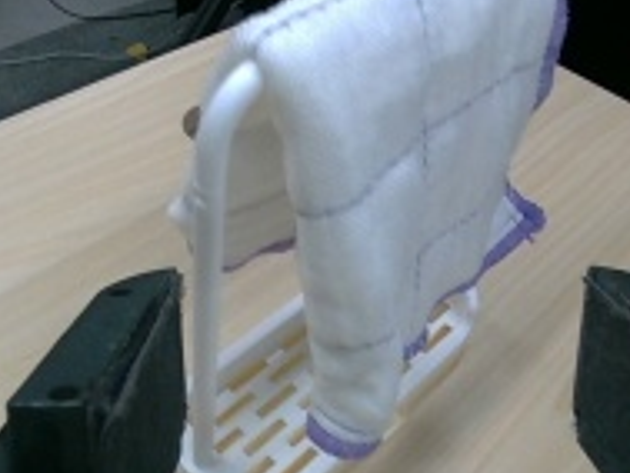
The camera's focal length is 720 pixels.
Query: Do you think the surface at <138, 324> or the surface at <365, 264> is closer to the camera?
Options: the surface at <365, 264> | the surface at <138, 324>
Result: the surface at <138, 324>
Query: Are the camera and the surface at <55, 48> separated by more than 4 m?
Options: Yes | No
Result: No
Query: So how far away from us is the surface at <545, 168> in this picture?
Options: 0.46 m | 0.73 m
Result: 0.46 m
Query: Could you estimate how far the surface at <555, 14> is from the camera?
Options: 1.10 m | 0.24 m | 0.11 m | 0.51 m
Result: 0.24 m
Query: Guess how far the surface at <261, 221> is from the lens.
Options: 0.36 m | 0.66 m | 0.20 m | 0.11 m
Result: 0.20 m
